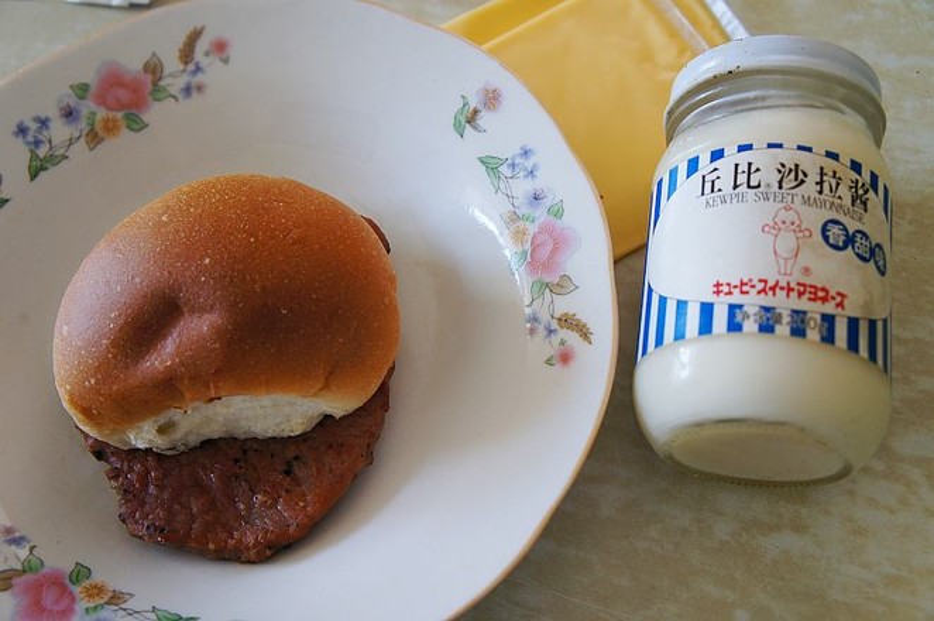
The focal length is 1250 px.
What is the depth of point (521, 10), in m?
0.43
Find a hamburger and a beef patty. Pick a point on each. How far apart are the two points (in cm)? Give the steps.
Hamburger: at (230, 362), depth ≈ 31.6 cm
Beef patty: at (243, 486), depth ≈ 33.6 cm
Gap across the image ≈ 3.4 cm
Depth gap = 33.6 − 31.6 = 2.0 cm
Distance = √(gap across the image² + depth gap²) = √(3.4² + 2.0²) = 3.9 cm
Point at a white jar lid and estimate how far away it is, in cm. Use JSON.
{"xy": [778, 64], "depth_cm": 32.1}
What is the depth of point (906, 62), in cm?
41.2
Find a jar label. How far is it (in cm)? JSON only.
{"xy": [771, 250], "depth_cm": 30.6}
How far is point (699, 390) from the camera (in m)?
0.31
